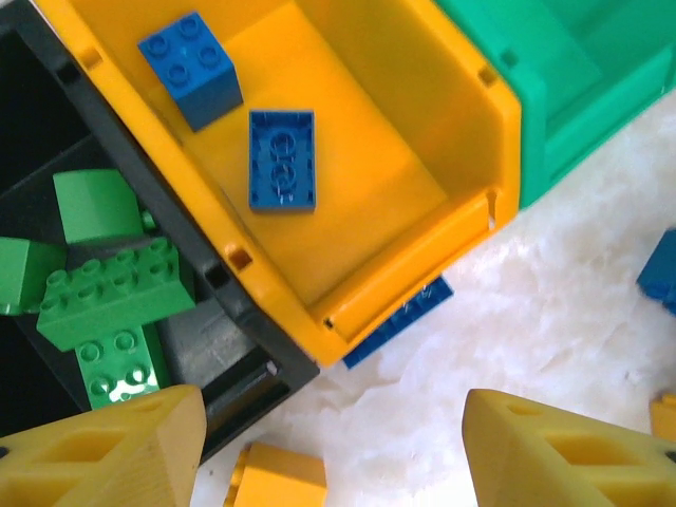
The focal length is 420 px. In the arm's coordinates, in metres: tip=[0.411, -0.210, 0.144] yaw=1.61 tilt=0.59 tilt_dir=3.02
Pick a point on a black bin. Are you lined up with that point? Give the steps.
Black bin: at (254, 386)
Spot straight below the gripper: (313, 362)
Error right in the image: about -0.024 m
Error up in the image: about -0.009 m
Image right, in the arm's axes = (cos(yaw), sin(yaw)) = (cos(1.61), sin(1.61)) = (-0.039, 0.999)
Image up, in the arm's axes = (-sin(yaw), cos(yaw)) = (-0.999, -0.039)
Move = error right * image right + error up * image up = -0.024 * (-0.039, 0.999) + (-0.009) * (-0.999, -0.039) = (0.010, -0.024) m
Goal = tip + move = (0.411, -0.210) + (0.010, -0.024) = (0.421, -0.234) m
Distance to move = sqrt(0.010^2 + (-0.024)^2) = 0.026 m
Lined up (within 0.02 m)? 0.026 >= 0.02, so no
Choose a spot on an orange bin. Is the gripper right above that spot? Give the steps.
Orange bin: at (475, 137)
Spot straight below the gripper: (313, 362)
Error right in the image: about 0.067 m
Error up in the image: about 0.094 m
Image right, in the arm's axes = (cos(yaw), sin(yaw)) = (cos(1.61), sin(1.61)) = (-0.039, 0.999)
Image up, in the arm's axes = (-sin(yaw), cos(yaw)) = (-0.999, -0.039)
Move = error right * image right + error up * image up = 0.067 * (-0.039, 0.999) + 0.094 * (-0.999, -0.039) = (-0.097, 0.063) m
Goal = tip + move = (0.411, -0.210) + (-0.097, 0.063) = (0.314, -0.147) m
Distance to move = sqrt((-0.097)^2 + 0.063^2) = 0.116 m
Lined up (within 0.02 m)? 0.116 >= 0.02, so no
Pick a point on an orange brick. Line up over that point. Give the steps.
Orange brick: at (277, 475)
Spot straight below the gripper: (313, 362)
Error right in the image: about -0.015 m
Error up in the image: about -0.050 m
Image right, in the arm's axes = (cos(yaw), sin(yaw)) = (cos(1.61), sin(1.61)) = (-0.039, 0.999)
Image up, in the arm's axes = (-sin(yaw), cos(yaw)) = (-0.999, -0.039)
Move = error right * image right + error up * image up = -0.015 * (-0.039, 0.999) + (-0.050) * (-0.999, -0.039) = (0.051, -0.013) m
Goal = tip + move = (0.411, -0.210) + (0.051, -0.013) = (0.462, -0.223) m
Distance to move = sqrt(0.051^2 + (-0.013)^2) = 0.053 m
Lined up before moving (within 0.02 m)? 0.053 >= 0.02, so no
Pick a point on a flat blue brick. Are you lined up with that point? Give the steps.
Flat blue brick: at (407, 312)
Spot straight below the gripper: (313, 362)
Error right in the image: about 0.048 m
Error up in the image: about 0.022 m
Image right, in the arm's axes = (cos(yaw), sin(yaw)) = (cos(1.61), sin(1.61)) = (-0.039, 0.999)
Image up, in the arm's axes = (-sin(yaw), cos(yaw)) = (-0.999, -0.039)
Move = error right * image right + error up * image up = 0.048 * (-0.039, 0.999) + 0.022 * (-0.999, -0.039) = (-0.024, 0.047) m
Goal = tip + move = (0.411, -0.210) + (-0.024, 0.047) = (0.387, -0.163) m
Distance to move = sqrt((-0.024)^2 + 0.047^2) = 0.053 m
Lined up (within 0.02 m)? 0.053 >= 0.02, so no
